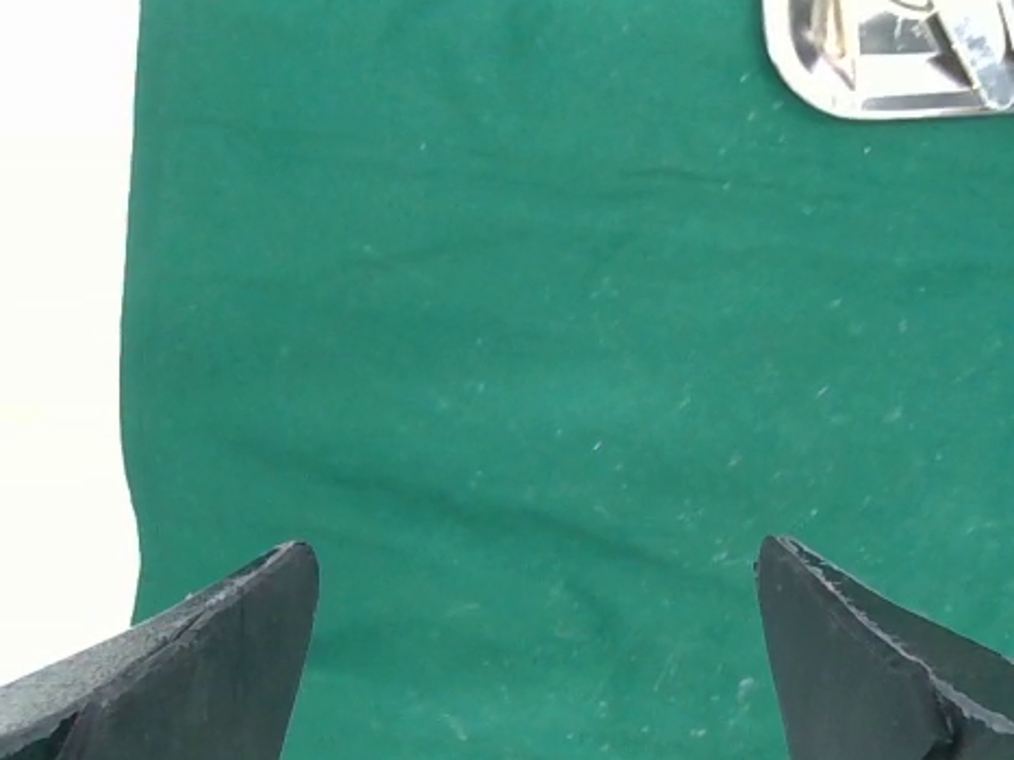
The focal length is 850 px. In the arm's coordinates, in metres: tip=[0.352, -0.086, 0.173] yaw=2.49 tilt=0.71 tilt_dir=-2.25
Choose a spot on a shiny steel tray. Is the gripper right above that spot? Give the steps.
Shiny steel tray: pixel (921, 1)
Going straight down, the gripper lands at: (545, 420)
Error right in the image: about 0.128 m
Error up in the image: about 0.145 m
Image right, in the arm's axes = (cos(yaw), sin(yaw)) = (cos(2.49), sin(2.49)) = (-0.795, 0.606)
Image up, in the arm's axes = (-sin(yaw), cos(yaw)) = (-0.606, -0.795)
Move = error right * image right + error up * image up = 0.128 * (-0.795, 0.606) + 0.145 * (-0.606, -0.795) = (-0.190, -0.038) m
Target = tip + move = (0.352, -0.086) + (-0.190, -0.038) = (0.162, -0.124) m
Distance to move = sqrt((-0.190)^2 + (-0.038)^2) = 0.194 m
Lined up (within 0.02 m)? 0.194 >= 0.02, so no
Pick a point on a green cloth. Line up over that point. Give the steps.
Green cloth: pixel (524, 311)
Going straight down, the gripper lands at: (545, 420)
Error right in the image: about -0.007 m
Error up in the image: about 0.039 m
Image right, in the arm's axes = (cos(yaw), sin(yaw)) = (cos(2.49), sin(2.49)) = (-0.795, 0.606)
Image up, in the arm's axes = (-sin(yaw), cos(yaw)) = (-0.606, -0.795)
Move = error right * image right + error up * image up = -0.007 * (-0.795, 0.606) + 0.039 * (-0.606, -0.795) = (-0.018, -0.035) m
Target = tip + move = (0.352, -0.086) + (-0.018, -0.035) = (0.334, -0.121) m
Distance to move = sqrt((-0.018)^2 + (-0.035)^2) = 0.039 m
Lined up before the move (within 0.02 m)? 0.039 >= 0.02, so no
